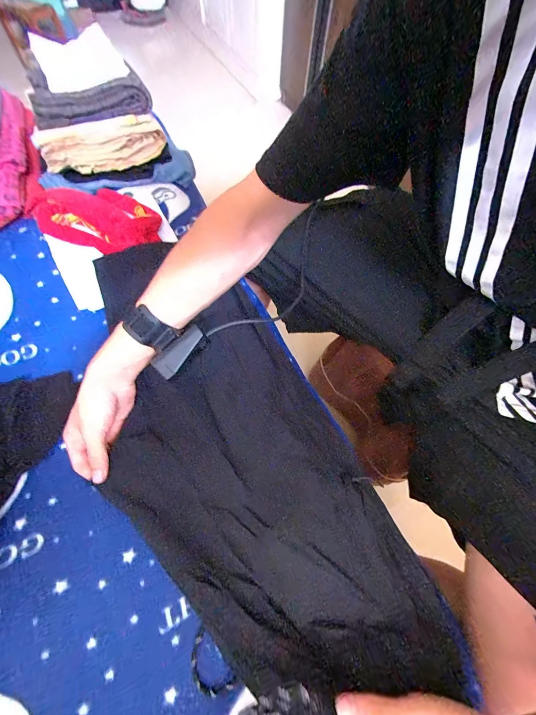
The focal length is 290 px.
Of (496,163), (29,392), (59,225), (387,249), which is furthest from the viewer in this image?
(59,225)

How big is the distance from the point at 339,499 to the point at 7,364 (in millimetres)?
533

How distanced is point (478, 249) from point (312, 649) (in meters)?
0.430

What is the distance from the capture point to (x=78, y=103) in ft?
1.735

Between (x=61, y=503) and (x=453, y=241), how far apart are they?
1.805ft

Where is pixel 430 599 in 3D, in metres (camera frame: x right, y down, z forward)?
(0.175, 0.260, 0.312)

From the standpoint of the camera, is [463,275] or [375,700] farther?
[463,275]

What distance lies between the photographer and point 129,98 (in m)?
0.546

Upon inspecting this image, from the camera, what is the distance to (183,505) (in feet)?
1.165

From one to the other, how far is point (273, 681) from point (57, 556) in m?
0.269

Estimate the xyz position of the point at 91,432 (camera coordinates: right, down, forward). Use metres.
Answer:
(-0.202, 0.085, 0.332)

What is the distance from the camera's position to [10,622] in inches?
12.19

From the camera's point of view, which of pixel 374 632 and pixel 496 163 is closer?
pixel 496 163

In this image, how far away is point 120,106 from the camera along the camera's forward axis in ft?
1.814

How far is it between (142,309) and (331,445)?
12.41 inches

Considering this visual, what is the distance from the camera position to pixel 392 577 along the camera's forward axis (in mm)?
323

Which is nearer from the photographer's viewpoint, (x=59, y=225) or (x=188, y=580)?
(x=188, y=580)

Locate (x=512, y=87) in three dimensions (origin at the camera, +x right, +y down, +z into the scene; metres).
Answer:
(0.164, -0.181, 0.195)

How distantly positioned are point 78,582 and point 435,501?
469 mm

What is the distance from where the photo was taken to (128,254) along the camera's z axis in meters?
0.469

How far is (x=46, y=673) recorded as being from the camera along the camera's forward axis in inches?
11.71

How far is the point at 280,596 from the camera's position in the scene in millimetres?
317

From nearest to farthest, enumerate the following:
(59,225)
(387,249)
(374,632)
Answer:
(374,632) → (387,249) → (59,225)
